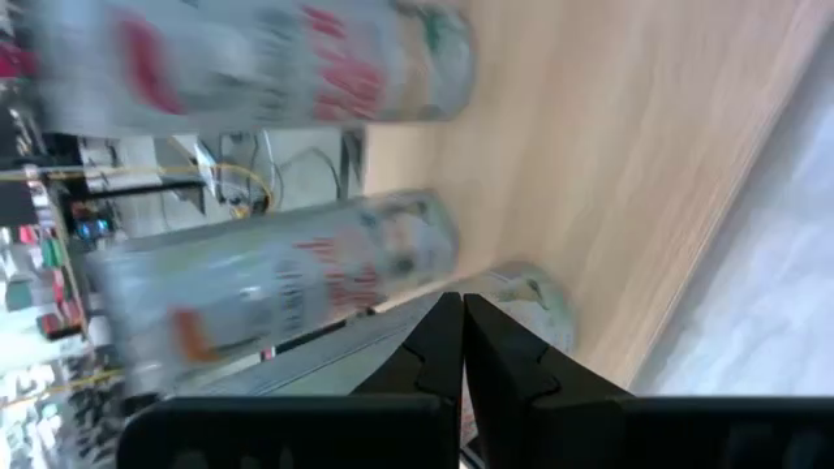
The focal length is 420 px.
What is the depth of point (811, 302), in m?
0.15
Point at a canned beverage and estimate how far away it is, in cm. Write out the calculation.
Location: (360, 60)
Edge pixels: (46, 68), (473, 68)
Apparent size = 473 - 46 = 427 px
Real size: about 14.6 cm
Distance = focal length * real size / apparent size = 420 * 14.6 / 427 = 14.4 cm
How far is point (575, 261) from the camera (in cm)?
16.8
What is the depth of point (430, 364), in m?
0.07
